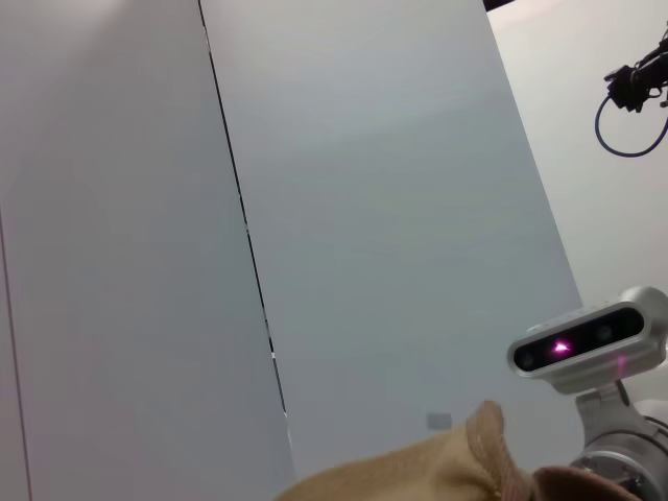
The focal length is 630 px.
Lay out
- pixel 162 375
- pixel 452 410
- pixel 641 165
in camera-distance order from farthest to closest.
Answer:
pixel 641 165
pixel 452 410
pixel 162 375

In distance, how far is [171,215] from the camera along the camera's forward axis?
0.794 m

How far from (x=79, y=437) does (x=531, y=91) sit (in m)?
2.228

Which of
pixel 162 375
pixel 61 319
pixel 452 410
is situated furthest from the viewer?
pixel 452 410

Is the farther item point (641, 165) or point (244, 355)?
point (641, 165)

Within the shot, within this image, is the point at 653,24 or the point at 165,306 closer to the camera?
the point at 165,306

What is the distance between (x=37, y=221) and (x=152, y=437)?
9.69 inches

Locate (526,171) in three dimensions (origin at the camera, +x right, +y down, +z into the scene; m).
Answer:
(0.257, -0.105, 0.824)

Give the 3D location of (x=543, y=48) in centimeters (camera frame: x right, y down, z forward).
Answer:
(82.2, -78.0, 244.2)

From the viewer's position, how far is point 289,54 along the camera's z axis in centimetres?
95.5

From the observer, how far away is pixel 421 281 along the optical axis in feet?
2.828

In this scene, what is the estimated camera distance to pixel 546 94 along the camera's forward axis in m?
2.376

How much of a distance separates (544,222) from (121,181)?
517mm

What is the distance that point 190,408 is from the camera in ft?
2.394

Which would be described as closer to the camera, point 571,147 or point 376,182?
point 376,182

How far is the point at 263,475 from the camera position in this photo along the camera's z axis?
835 millimetres

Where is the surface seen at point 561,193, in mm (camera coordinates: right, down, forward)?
(811, -207, 2219)

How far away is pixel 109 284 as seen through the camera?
25.87 inches

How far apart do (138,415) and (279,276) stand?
34.3cm

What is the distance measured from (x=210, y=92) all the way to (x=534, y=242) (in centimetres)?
52.3

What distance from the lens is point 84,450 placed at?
57.4 centimetres

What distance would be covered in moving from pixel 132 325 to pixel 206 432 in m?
0.165

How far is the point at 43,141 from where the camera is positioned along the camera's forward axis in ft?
2.056
